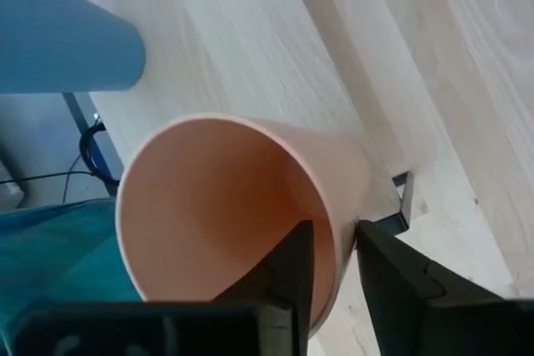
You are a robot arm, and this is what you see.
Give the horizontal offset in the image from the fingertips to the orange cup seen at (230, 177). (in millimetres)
That's 46 millimetres to the left.
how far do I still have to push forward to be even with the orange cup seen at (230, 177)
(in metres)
Around 0.044 metres forward.
